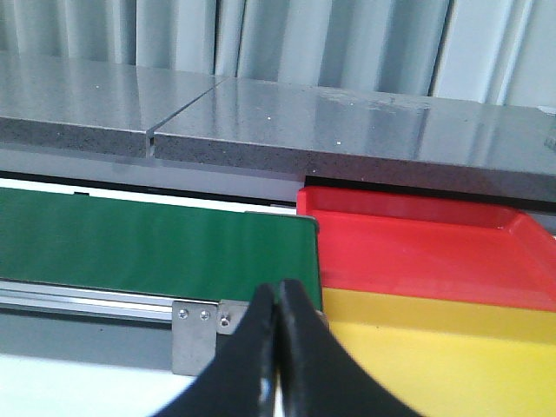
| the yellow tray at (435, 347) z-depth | 38.3cm. |
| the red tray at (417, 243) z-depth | 56.0cm. |
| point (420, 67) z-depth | 113.9cm. |
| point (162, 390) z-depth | 32.0cm. |
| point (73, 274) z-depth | 32.4cm. |
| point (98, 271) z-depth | 33.0cm. |
